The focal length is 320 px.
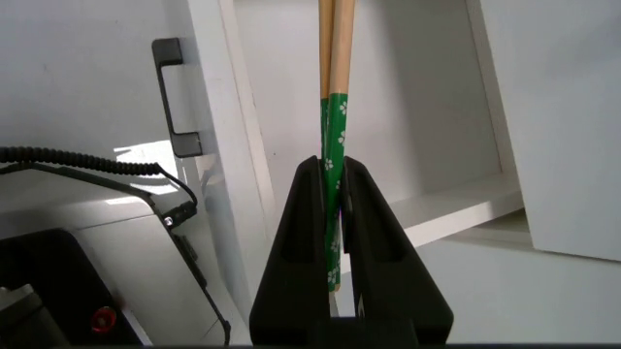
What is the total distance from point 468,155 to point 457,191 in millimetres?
81

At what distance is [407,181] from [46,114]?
0.651m

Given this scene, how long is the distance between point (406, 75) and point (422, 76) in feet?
0.082

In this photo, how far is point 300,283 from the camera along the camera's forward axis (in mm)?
74

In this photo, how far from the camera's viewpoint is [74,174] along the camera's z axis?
0.433m

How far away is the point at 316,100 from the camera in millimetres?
369

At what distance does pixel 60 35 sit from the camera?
1.926 ft

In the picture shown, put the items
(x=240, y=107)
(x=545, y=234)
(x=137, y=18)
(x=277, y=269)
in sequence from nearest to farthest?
(x=277, y=269) < (x=240, y=107) < (x=545, y=234) < (x=137, y=18)

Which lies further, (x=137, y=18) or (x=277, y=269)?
(x=137, y=18)

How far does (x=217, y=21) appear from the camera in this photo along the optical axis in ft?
0.572

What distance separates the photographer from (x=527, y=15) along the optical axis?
217 mm

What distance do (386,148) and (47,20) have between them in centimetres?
66.6

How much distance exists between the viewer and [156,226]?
0.442m

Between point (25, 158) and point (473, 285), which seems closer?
point (473, 285)

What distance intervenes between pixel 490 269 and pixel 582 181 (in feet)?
0.382

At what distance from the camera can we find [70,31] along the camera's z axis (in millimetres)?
591

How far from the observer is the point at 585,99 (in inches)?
7.74

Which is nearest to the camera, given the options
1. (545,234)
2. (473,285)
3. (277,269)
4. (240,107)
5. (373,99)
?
(277,269)

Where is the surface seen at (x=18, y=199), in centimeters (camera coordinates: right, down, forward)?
(-35.6, 2.7, 39.1)

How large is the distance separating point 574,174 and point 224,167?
231 millimetres

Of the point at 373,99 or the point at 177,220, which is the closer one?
the point at 373,99

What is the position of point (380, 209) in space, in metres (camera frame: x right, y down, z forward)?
(0.023, 0.010, 0.099)

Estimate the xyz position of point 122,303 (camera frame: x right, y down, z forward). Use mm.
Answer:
(-246, 170, 425)
